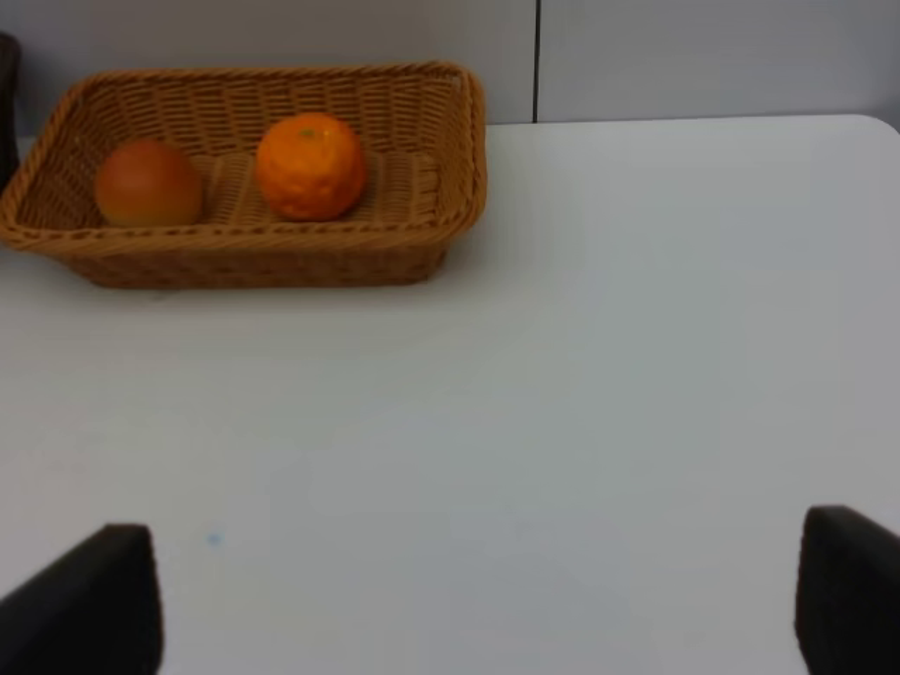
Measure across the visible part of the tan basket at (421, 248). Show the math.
Real size ≈ 28.9 cm
Edge pixels: (11, 184), (485, 172)
Apparent size = sqrt((485 - 11)^2 + (184 - 172)^2) = 474 px
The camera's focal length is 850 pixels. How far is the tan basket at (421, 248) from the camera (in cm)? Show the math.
Distance from the camera = focal length * real size / apparent size = 850 * 28.9 / 474 = 51.8 cm
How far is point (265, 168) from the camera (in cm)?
55.5
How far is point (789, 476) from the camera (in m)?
0.442
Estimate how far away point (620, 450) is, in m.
0.456
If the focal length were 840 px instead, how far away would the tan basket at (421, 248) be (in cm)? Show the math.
Distance from the camera = focal length * real size / apparent size = 840 * 28.9 / 474 = 51.2 cm
